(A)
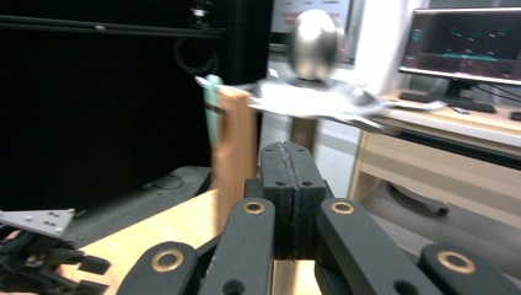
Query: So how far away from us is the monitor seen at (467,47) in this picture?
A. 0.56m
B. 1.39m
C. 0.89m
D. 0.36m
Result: B. 1.39m
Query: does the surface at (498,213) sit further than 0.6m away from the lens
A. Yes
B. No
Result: A. Yes
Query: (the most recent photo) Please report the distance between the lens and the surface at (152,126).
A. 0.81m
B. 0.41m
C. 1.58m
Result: C. 1.58m
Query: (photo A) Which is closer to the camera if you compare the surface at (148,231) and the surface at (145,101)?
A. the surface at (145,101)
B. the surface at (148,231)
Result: B. the surface at (148,231)
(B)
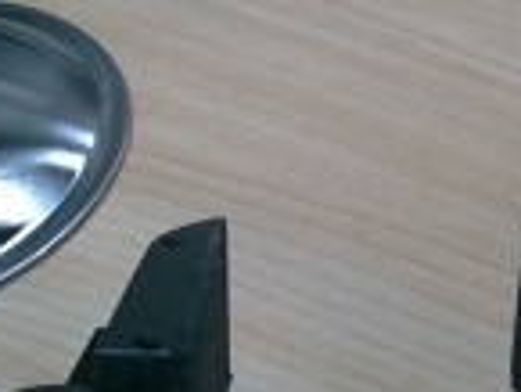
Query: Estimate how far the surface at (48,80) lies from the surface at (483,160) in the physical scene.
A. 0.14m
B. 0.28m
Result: A. 0.14m
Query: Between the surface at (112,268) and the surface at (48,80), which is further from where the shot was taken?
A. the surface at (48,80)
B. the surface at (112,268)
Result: A. the surface at (48,80)
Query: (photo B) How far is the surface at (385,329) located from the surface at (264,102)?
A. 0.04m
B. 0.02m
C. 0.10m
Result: C. 0.10m
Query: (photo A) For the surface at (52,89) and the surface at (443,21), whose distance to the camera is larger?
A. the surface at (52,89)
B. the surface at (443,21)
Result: B. the surface at (443,21)
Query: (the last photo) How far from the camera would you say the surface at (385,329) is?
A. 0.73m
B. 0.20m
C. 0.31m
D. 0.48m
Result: B. 0.20m
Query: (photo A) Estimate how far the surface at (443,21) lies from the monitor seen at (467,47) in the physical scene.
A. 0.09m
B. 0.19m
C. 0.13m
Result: B. 0.19m
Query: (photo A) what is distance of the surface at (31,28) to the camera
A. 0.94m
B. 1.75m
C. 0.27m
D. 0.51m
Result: A. 0.94m
